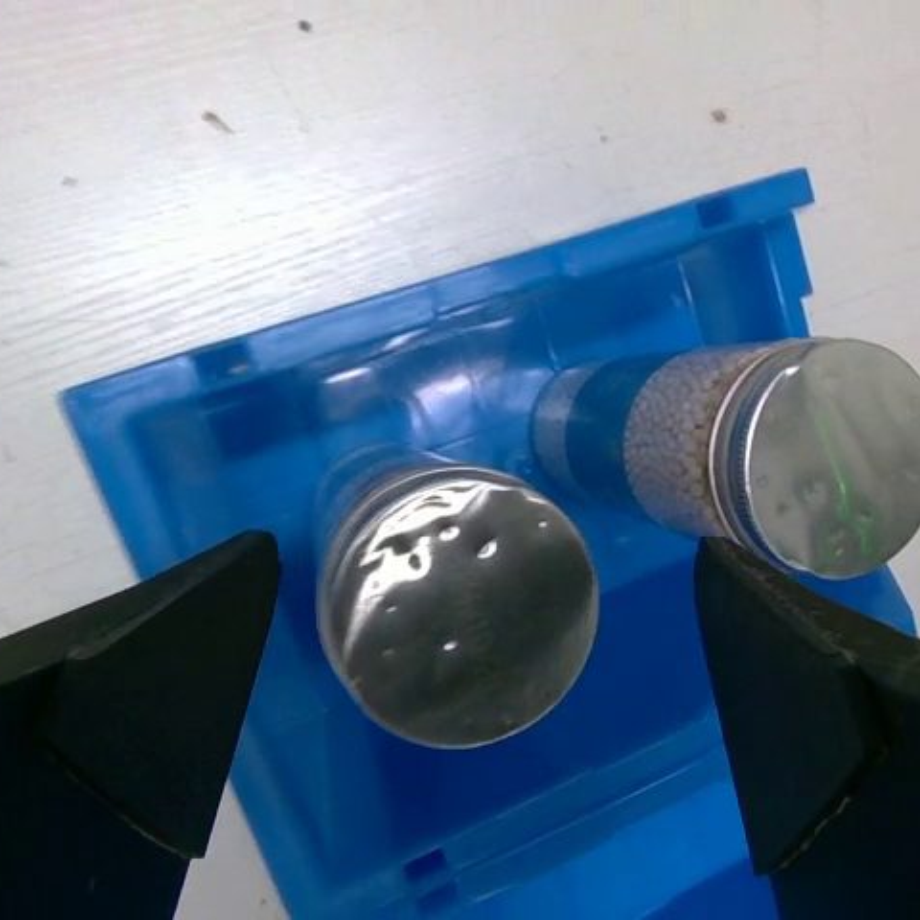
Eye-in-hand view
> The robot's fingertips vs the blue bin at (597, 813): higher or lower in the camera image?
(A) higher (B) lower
(A)
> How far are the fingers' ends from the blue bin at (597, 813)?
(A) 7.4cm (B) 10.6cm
(B)
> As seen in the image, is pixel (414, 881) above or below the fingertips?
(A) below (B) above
(A)
